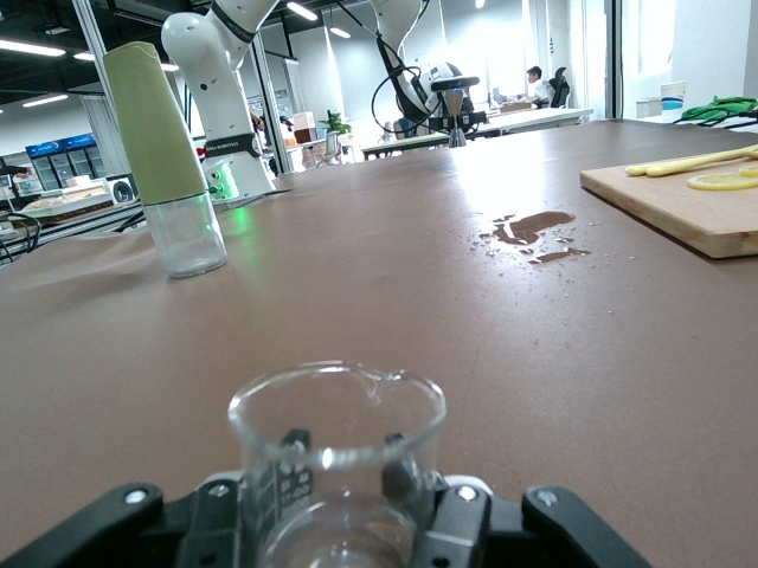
side-to-side offset of the cup at <338, 437> from fingertips
Report lengths in centimeters. Use signs: + is right. -0.6
How far ahead along the tool axis is the cup at <338, 437> from the TCP, in centimeters? 0.8
